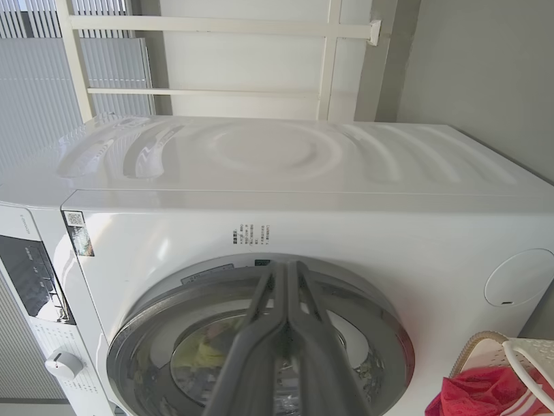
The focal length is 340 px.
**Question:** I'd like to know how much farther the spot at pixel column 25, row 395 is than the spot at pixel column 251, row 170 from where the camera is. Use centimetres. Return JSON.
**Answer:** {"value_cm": 127}

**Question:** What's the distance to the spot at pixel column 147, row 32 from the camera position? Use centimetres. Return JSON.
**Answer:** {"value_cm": 99}

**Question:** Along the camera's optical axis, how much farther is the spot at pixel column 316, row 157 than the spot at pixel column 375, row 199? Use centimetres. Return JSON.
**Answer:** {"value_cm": 11}

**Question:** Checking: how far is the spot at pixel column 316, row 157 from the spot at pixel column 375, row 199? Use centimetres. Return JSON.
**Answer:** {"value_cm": 15}

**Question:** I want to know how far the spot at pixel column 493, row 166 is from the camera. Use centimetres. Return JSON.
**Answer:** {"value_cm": 53}

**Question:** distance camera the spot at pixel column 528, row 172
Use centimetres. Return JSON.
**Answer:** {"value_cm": 52}

